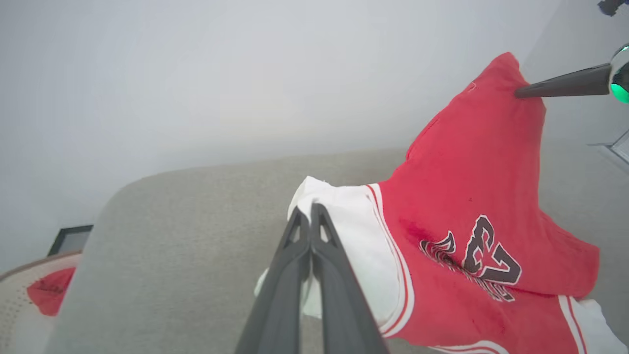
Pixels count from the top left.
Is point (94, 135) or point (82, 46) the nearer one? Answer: Point (82, 46)
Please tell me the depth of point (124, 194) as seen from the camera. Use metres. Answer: Roughly 0.427 meters
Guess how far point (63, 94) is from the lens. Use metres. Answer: Roughly 0.461 meters
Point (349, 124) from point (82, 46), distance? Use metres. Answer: Roughly 0.581 meters
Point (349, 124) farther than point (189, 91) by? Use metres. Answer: Roughly 0.145 meters
